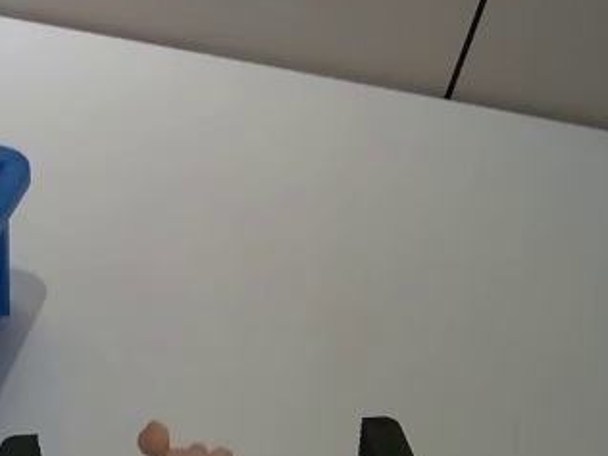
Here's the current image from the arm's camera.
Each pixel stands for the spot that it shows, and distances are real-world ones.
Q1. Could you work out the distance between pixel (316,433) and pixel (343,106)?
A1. 26.2 cm.

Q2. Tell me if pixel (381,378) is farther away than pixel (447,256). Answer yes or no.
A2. No.

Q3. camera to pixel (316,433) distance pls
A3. 30.7 cm.

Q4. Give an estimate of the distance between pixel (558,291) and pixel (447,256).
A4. 5.8 cm.

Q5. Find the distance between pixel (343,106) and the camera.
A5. 51.2 cm.

